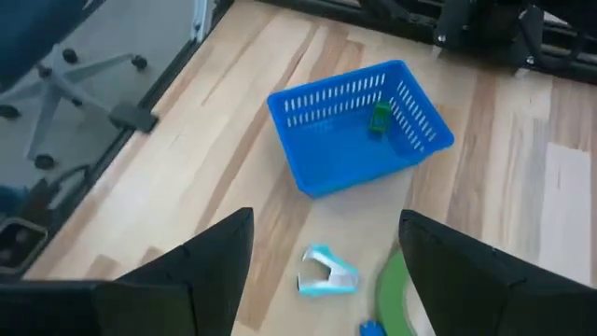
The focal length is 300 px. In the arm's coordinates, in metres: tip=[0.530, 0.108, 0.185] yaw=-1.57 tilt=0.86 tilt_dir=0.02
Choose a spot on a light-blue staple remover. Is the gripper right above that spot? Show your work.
Light-blue staple remover: at (328, 271)
Where the gripper would land: (317, 287)
Gap right in the picture: about 0.011 m
Gap up in the picture: about 0.015 m
Picture right, in the arm's axes = (cos(yaw), sin(yaw)) = (cos(-1.57), sin(-1.57)) = (0.001, -1.000)
Picture up, in the arm's axes = (-sin(yaw), cos(yaw)) = (1.000, 0.001)
Move = gap right * picture right + gap up * picture up = 0.011 * (0.001, -1.000) + 0.015 * (1.000, 0.001) = (0.015, -0.011) m
Target = tip + move = (0.530, 0.108) + (0.015, -0.011) = (0.545, 0.097) m
Length of the move = sqrt(0.015^2 + (-0.011)^2) = 0.019 m
Lined up (within 0.02 m)? 0.019 < 0.02, so yes
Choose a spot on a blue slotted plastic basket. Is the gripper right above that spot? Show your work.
Blue slotted plastic basket: at (359, 126)
Where the gripper would land: (317, 287)
Gap right in the picture: about 0.053 m
Gap up in the picture: about 0.177 m
Picture right, in the arm's axes = (cos(yaw), sin(yaw)) = (cos(-1.57), sin(-1.57)) = (0.001, -1.000)
Picture up, in the arm's axes = (-sin(yaw), cos(yaw)) = (1.000, 0.001)
Move = gap right * picture right + gap up * picture up = 0.053 * (0.001, -1.000) + 0.177 * (1.000, 0.001) = (0.177, -0.053) m
Target = tip + move = (0.530, 0.108) + (0.177, -0.053) = (0.707, 0.055) m
Length of the move = sqrt(0.177^2 + (-0.053)^2) = 0.185 m
Lined up (within 0.02 m)? 0.185 >= 0.02, so no
